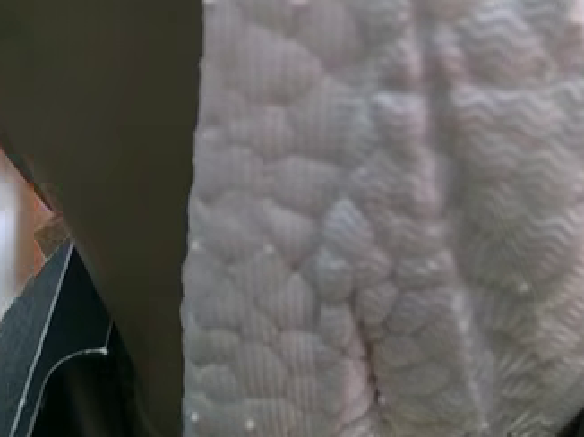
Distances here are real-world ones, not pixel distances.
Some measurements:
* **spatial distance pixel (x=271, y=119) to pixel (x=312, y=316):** 2 centimeters
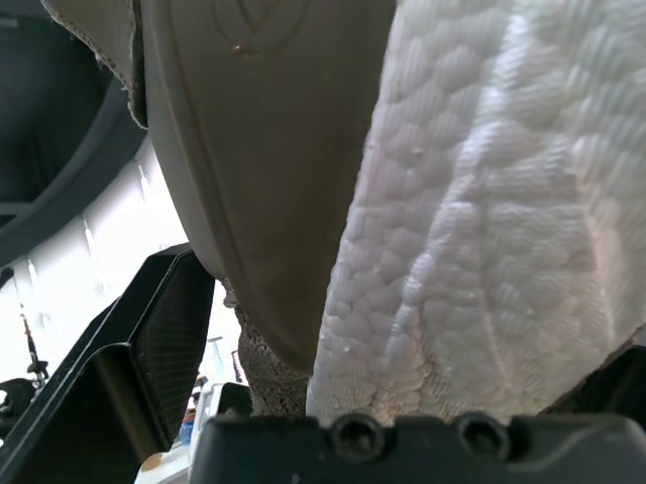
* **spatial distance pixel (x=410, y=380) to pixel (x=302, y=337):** 2 centimeters
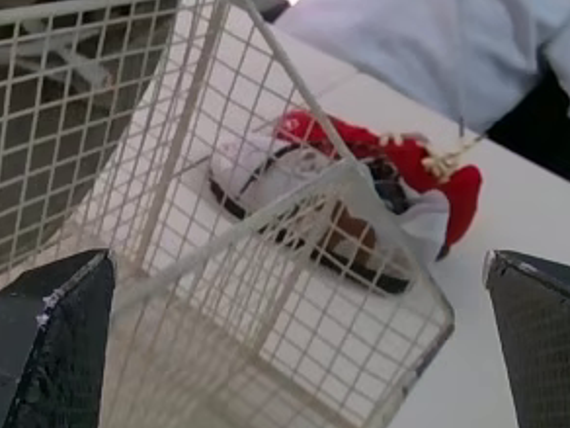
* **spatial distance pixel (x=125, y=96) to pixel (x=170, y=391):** 16 centimeters
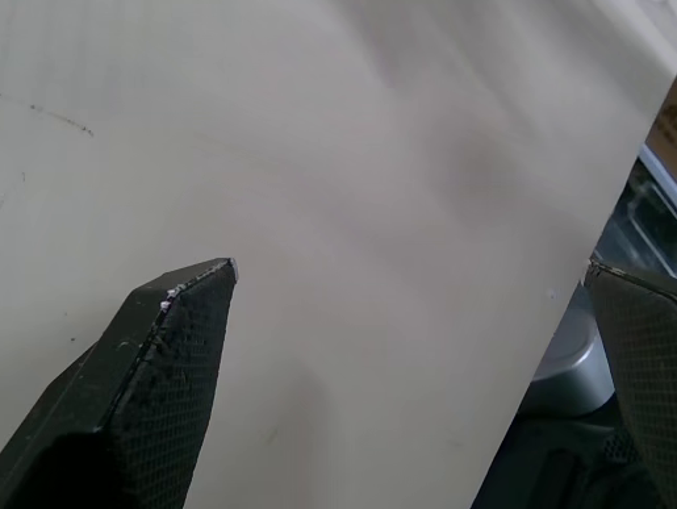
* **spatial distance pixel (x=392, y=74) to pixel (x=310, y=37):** 3 centimeters
